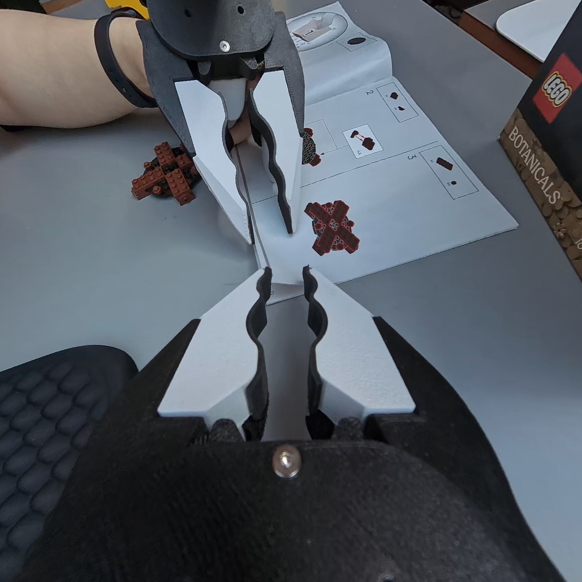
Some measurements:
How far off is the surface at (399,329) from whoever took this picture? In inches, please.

6.0

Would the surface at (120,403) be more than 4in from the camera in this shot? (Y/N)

N

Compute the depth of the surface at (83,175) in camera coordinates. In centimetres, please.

27.2

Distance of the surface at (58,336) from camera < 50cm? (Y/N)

Y

